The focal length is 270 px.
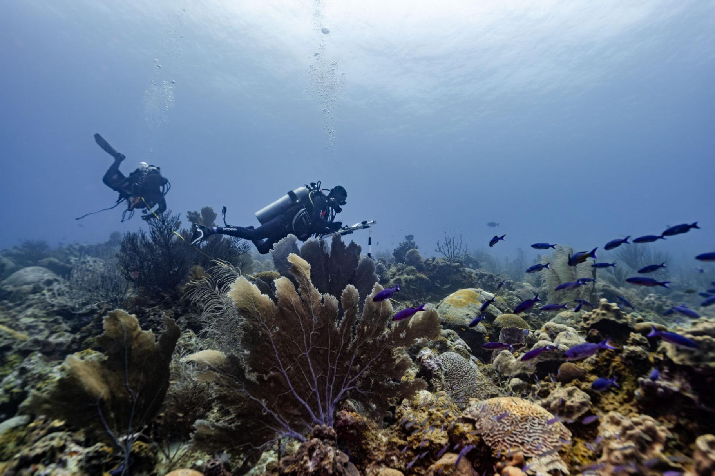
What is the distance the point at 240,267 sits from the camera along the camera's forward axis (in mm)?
9250

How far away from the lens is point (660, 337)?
2.12m

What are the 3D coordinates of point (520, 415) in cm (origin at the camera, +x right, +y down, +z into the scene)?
(146, 159, 230)

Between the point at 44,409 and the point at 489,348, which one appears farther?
the point at 489,348

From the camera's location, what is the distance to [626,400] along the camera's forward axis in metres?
2.31

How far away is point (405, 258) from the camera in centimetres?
1464

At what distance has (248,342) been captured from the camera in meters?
2.78

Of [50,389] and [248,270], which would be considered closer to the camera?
[50,389]

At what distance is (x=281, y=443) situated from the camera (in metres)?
2.91

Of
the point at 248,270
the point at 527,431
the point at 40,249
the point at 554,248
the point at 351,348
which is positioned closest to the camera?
the point at 527,431

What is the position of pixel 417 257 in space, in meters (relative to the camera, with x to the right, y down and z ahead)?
(3.10, 1.05, 13.62)

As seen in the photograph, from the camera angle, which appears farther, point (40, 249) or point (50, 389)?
point (40, 249)

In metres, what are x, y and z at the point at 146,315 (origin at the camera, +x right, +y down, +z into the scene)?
(-3.97, 1.49, 5.30)

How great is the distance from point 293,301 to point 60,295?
32.0 feet

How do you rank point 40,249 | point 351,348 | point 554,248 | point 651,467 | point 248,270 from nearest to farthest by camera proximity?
point 651,467
point 351,348
point 554,248
point 248,270
point 40,249

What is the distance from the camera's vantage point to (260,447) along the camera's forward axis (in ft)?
8.22

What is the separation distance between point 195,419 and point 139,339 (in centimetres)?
108

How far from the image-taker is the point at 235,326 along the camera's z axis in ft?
13.6

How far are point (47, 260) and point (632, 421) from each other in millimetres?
24892

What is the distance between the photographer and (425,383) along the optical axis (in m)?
3.02

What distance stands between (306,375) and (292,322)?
57 centimetres

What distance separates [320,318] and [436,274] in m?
9.13

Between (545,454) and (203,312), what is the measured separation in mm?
4962
